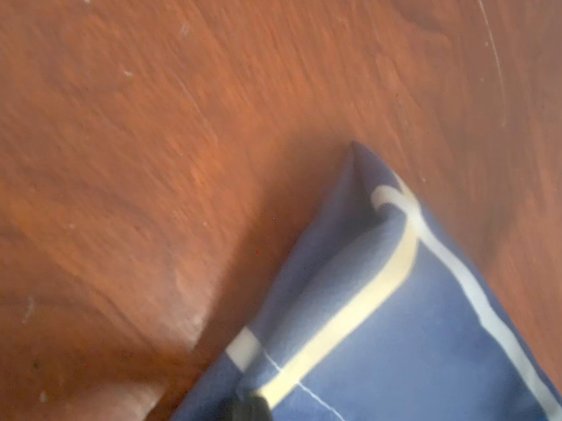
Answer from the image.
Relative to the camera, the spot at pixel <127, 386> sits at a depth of nine centimetres.
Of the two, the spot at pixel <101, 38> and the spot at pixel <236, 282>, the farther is the spot at pixel <236, 282>.
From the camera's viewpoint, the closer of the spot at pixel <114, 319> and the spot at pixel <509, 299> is the spot at pixel <114, 319>.
